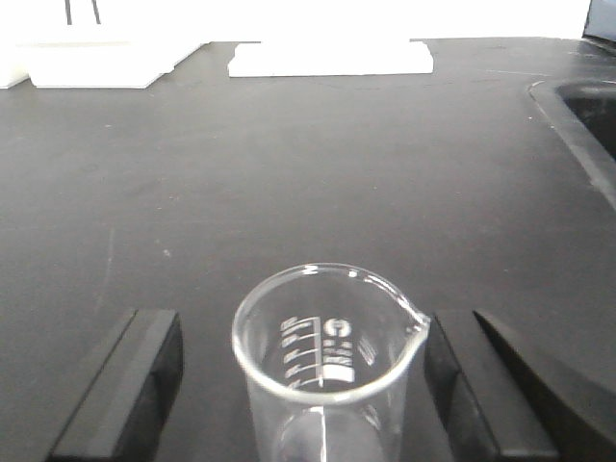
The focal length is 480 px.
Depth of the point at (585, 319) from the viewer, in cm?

21.4 cm.

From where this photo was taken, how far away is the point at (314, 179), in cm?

34.2 cm.

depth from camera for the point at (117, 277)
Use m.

0.256 m.

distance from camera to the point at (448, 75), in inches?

20.9 in.

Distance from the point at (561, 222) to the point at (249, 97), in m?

0.328 m.

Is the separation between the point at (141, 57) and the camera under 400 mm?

No.

